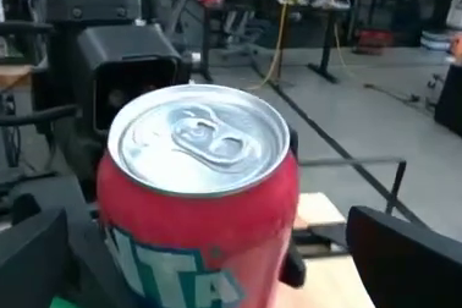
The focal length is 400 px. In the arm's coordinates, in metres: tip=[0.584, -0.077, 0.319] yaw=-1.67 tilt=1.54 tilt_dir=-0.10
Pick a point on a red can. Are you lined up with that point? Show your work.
Red can: at (198, 172)
Spot straight below the gripper: (218, 227)
Offset right in the picture ≈ -0.005 m
Offset up in the picture ≈ 0.004 m
Picture right, in the arm's axes = (cos(yaw), sin(yaw)) = (cos(-1.67), sin(-1.67)) = (-0.099, -0.995)
Picture up, in the arm's axes = (-sin(yaw), cos(yaw)) = (0.995, -0.099)
Move = offset right × picture right + offset up × picture up = -0.005 × (-0.099, -0.995) + 0.004 × (0.995, -0.099) = (0.004, 0.005) m
Target = tip + move = (0.584, -0.077) + (0.004, 0.005) = (0.588, -0.072) m
Length of the move = √(0.004² + 0.005²) = 0.006 m
Lined up (within 0.02 m)? 0.006 < 0.02, so yes
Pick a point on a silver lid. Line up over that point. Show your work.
Silver lid: at (198, 139)
Spot straight below the gripper: (218, 227)
Offset right in the picture ≈ -0.006 m
Offset up in the picture ≈ 0.017 m
Picture right, in the arm's axes = (cos(yaw), sin(yaw)) = (cos(-1.67), sin(-1.67)) = (-0.099, -0.995)
Picture up, in the arm's axes = (-sin(yaw), cos(yaw)) = (0.995, -0.099)
Move = offset right × picture right + offset up × picture up = -0.006 × (-0.099, -0.995) + 0.017 × (0.995, -0.099) = (0.018, 0.004) m
Target = tip + move = (0.584, -0.077) + (0.018, 0.004) = (0.602, -0.073) m
Length of the move = √(0.018² + 0.004²) = 0.018 m
Lined up to begin with (within 0.02 m)? 0.018 < 0.02, so yes
